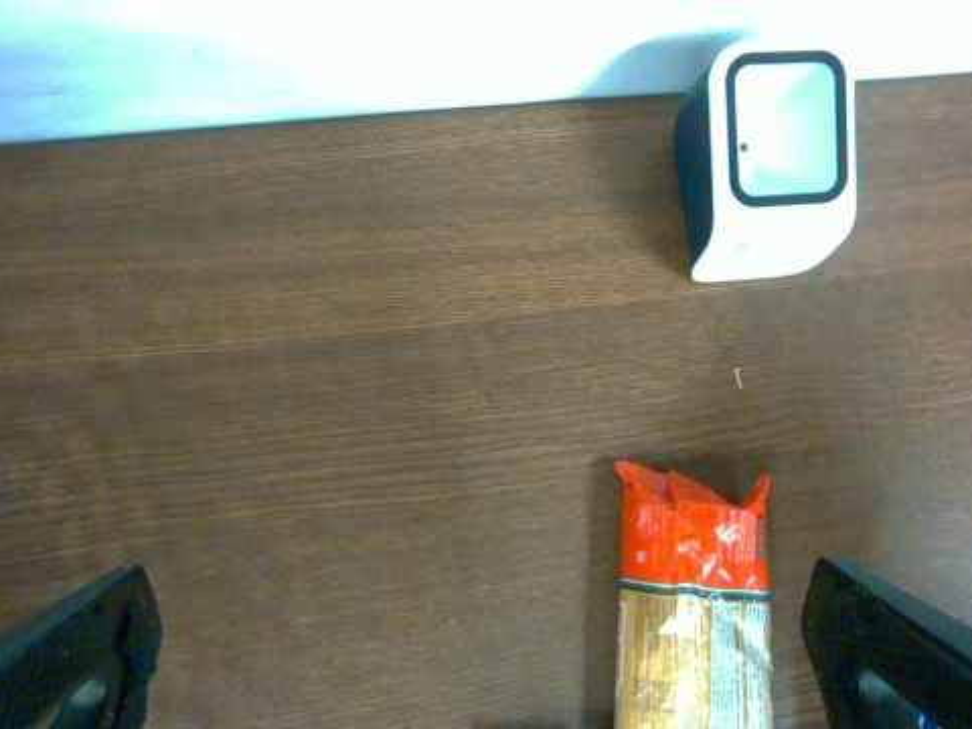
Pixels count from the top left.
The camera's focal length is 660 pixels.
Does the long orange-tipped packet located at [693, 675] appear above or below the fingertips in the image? below
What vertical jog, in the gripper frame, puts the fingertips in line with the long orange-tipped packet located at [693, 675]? down 8.9 in
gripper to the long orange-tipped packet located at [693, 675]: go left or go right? right
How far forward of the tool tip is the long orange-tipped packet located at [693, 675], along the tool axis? roughly 6.6 in
